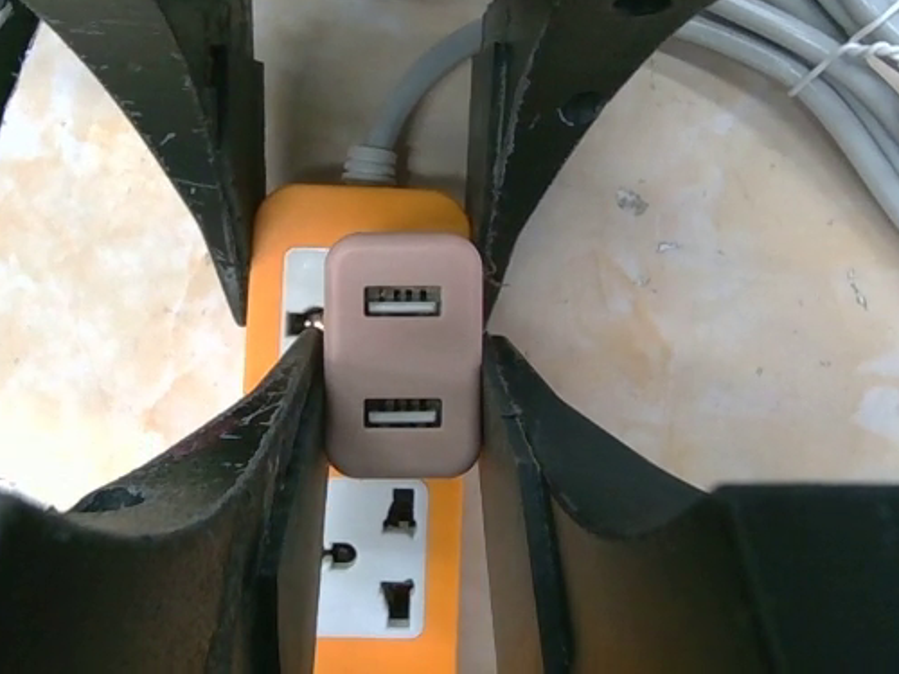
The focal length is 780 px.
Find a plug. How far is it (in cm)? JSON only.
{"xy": [403, 310], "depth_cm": 12.5}
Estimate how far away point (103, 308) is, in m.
0.201
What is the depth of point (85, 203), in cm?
20.3
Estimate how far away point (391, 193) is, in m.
0.171
